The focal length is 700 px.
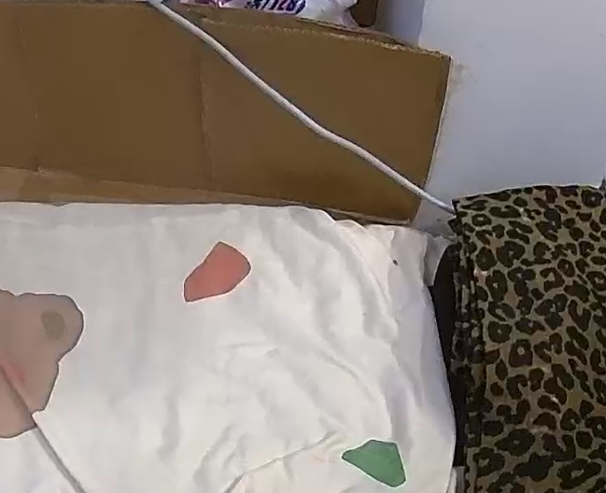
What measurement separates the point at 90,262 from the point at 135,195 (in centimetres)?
12.6

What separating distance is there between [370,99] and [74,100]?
0.321 m

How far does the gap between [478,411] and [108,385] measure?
0.313 metres

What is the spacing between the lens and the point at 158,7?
2.143 feet

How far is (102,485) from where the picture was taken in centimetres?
50.0

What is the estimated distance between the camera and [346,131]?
70.5cm

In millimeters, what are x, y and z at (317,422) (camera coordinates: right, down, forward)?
(13, 145, 568)

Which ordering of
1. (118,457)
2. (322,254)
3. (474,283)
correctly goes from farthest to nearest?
(322,254) > (474,283) > (118,457)

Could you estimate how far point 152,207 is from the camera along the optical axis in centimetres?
74.5

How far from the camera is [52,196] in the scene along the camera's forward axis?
766 mm

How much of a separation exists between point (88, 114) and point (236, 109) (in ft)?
0.565

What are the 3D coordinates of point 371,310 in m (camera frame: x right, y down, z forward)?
(0.065, 0.059, 0.658)

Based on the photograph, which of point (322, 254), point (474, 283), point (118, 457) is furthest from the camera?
point (322, 254)

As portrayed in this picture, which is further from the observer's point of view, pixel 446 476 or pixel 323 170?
pixel 323 170

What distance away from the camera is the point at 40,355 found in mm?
584

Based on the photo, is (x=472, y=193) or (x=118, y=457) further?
(x=472, y=193)

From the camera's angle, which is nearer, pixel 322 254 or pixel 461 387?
pixel 461 387

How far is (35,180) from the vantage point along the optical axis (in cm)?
78.4

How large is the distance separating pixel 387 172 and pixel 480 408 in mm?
277

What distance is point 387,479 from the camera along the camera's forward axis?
531 millimetres

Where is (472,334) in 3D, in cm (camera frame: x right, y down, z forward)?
(14.2, 6.8, 56.5)

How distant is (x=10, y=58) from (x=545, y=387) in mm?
632

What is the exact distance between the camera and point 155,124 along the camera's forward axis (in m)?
0.742
